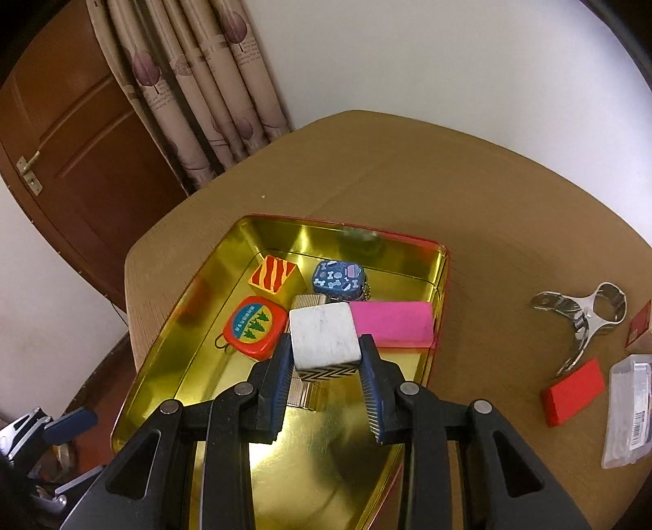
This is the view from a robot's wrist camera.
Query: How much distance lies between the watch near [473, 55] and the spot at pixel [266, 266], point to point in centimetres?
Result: no watch in view
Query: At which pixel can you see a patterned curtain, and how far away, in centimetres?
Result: [204, 94], 54.5 centimeters
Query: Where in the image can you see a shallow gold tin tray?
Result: [172, 347]
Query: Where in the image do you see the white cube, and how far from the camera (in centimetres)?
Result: [324, 335], 11.0 centimeters
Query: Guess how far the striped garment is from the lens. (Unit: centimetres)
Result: striped garment not found
